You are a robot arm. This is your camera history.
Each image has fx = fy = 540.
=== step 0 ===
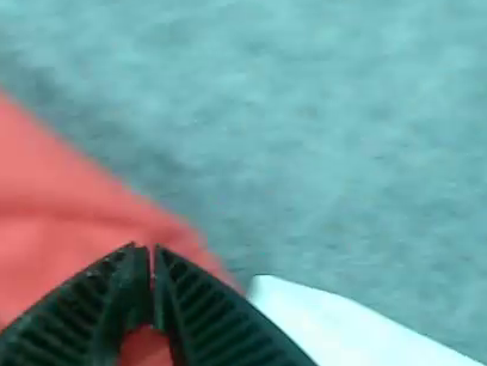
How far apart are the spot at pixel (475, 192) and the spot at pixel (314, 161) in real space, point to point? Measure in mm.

56 mm or so.

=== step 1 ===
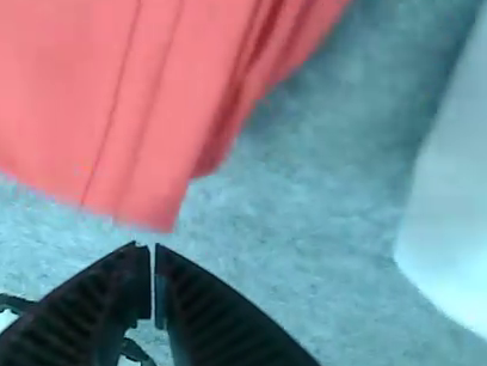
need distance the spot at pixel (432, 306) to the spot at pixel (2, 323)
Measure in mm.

It comes to 165 mm.

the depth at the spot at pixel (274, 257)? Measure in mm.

About 171 mm.

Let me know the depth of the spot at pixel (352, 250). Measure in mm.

163 mm or so.

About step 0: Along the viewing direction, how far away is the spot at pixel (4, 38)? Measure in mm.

Its depth is about 143 mm.

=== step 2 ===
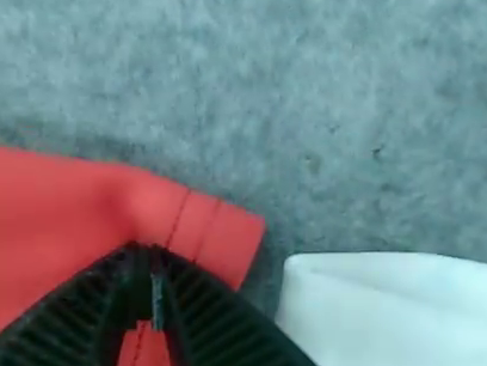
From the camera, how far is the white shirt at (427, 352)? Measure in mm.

Roughly 131 mm from the viewpoint.

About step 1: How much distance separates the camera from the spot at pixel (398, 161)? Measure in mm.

Somewhere near 136 mm.

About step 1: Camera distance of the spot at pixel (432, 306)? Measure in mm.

The spot at pixel (432, 306) sits about 177 mm away.

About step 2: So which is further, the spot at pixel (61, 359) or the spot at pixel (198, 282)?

Probably the spot at pixel (198, 282).

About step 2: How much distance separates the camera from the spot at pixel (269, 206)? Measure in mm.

It's 126 mm away.

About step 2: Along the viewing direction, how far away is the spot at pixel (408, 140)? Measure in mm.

It's 124 mm away.

